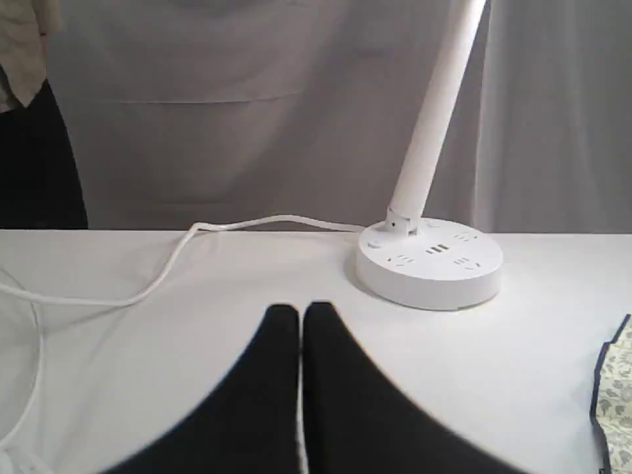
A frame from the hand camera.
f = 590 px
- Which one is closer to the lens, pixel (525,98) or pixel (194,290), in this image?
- pixel (194,290)
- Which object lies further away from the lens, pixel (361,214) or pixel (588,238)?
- pixel (361,214)
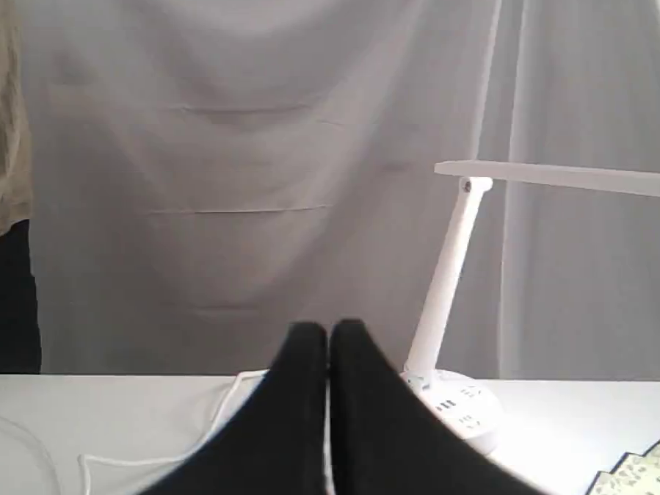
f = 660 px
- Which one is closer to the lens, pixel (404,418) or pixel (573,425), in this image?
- pixel (404,418)
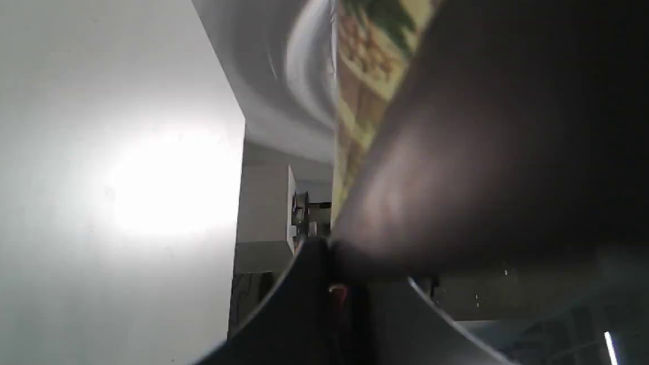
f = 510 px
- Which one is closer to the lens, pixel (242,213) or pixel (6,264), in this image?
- pixel (6,264)
